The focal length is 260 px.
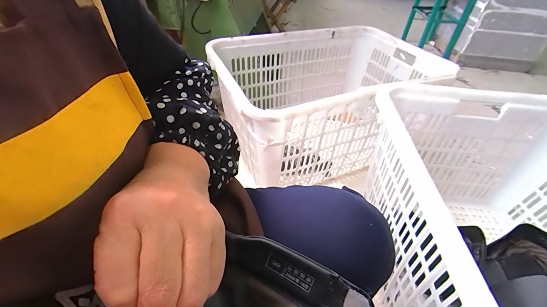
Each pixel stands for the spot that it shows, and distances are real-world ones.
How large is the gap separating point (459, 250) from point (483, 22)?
2.039 metres

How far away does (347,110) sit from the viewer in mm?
720

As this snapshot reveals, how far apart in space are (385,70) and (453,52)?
1439mm

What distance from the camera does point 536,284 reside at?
0.570 m

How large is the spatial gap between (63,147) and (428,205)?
507 mm

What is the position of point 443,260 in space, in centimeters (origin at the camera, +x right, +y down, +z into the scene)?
(26.3, 16.6, 40.9)

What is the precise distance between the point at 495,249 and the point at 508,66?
179.9 cm

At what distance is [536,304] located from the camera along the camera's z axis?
0.559m

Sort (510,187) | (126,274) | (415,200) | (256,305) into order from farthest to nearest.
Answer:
(510,187), (415,200), (256,305), (126,274)

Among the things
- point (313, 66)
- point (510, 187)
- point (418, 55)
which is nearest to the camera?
point (510, 187)

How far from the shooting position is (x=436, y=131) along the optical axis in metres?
0.740

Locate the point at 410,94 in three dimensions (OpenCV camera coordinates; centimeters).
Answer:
(36.4, -15.6, 70.1)

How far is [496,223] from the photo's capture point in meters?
0.857

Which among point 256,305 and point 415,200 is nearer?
point 256,305

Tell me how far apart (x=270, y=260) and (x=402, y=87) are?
2.020 feet

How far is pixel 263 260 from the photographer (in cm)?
25.6

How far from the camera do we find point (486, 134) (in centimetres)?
75.5

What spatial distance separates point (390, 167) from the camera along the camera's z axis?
0.624 metres

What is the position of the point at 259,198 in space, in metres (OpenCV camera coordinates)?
(-0.019, 0.061, 0.357)

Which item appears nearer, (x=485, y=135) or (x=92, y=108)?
(x=92, y=108)

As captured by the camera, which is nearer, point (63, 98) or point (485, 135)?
point (63, 98)

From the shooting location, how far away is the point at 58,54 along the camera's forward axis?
0.152 metres

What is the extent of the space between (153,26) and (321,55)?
2.781ft
